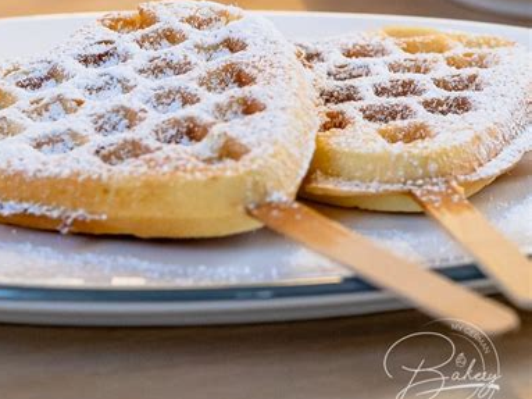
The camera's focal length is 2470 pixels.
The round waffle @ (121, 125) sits 20.6 inches from the camera.
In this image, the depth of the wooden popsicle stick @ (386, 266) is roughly 18.6 inches.
